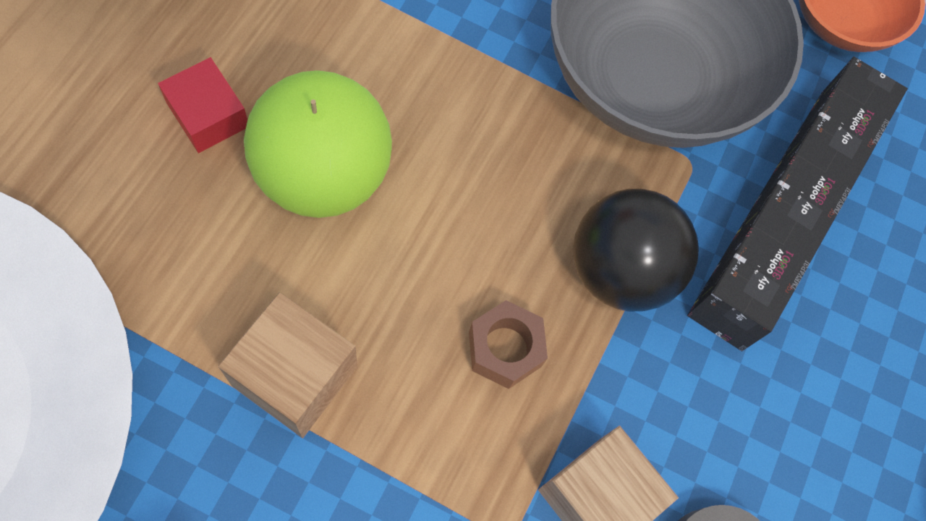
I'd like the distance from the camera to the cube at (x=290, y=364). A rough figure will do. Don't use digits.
Forty-five centimetres.
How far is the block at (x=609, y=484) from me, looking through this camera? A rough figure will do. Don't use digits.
Forty-five centimetres.
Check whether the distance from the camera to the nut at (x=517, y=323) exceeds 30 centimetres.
Yes.
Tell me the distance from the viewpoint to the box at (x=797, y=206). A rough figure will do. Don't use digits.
Fifty-one centimetres.
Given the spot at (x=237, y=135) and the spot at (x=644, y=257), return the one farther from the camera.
The spot at (x=237, y=135).
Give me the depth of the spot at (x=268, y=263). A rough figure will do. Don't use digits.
Fifty-one centimetres.
